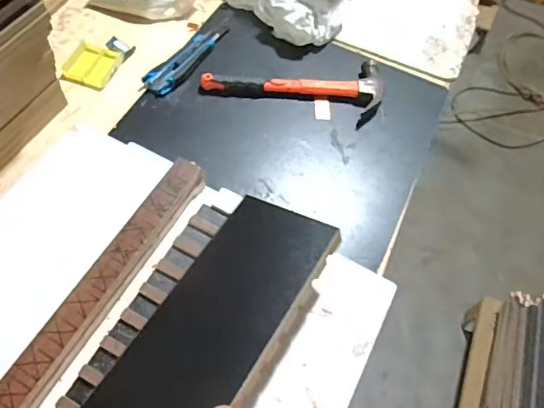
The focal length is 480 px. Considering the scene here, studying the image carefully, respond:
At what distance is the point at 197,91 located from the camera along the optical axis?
2.195 feet

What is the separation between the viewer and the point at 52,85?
23.13 inches

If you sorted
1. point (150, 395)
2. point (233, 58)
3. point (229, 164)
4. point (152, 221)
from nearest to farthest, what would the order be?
1. point (150, 395)
2. point (152, 221)
3. point (229, 164)
4. point (233, 58)

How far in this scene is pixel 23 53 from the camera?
510mm

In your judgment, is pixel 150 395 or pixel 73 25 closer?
pixel 150 395

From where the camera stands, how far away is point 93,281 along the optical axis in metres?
0.47

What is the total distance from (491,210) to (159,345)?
1.39m

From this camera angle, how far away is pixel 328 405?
1.521 ft

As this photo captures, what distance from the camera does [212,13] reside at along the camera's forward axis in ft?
2.49

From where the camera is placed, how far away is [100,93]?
643mm

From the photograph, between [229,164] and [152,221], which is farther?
[229,164]

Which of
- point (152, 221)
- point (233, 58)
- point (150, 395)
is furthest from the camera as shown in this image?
point (233, 58)

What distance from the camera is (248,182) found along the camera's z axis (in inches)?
23.54

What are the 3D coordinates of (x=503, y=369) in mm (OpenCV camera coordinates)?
(515, 372, 1128)

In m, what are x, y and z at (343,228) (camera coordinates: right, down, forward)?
(0.083, 0.029, 0.583)

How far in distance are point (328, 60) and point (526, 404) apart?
2.632 feet

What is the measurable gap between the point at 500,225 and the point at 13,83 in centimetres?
145.4

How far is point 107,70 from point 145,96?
7.3cm

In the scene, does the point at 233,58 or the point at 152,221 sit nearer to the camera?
the point at 152,221

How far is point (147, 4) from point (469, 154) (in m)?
1.26

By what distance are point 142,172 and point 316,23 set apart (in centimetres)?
35.2

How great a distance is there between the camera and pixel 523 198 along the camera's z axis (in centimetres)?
161.7

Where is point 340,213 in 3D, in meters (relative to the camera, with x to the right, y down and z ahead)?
(0.081, 0.012, 0.592)
